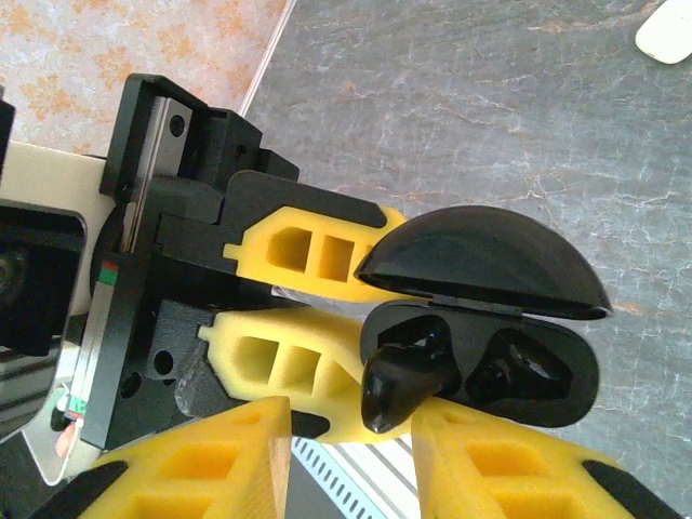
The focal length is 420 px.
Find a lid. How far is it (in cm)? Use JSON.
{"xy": [489, 254], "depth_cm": 7.3}
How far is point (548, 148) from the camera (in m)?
0.392
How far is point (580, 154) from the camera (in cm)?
37.6
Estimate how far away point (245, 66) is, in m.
0.711
